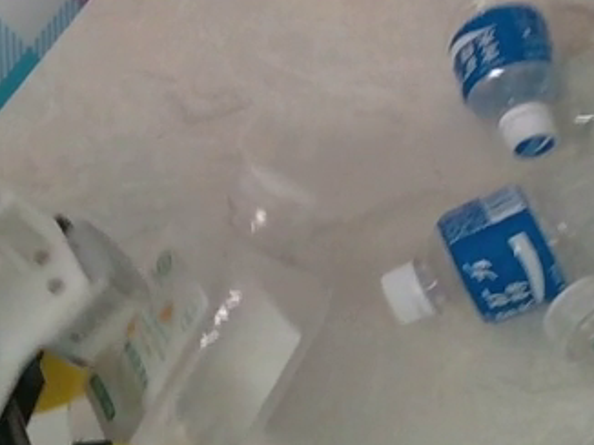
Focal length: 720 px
Between the blue-labelled bottle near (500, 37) and the white lid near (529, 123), the tinier object in reality is the white lid.
camera-frame move from the blue-labelled bottle near (500, 37) to the white lid near (529, 123): 12 mm to the right, 52 mm down and 18 mm back
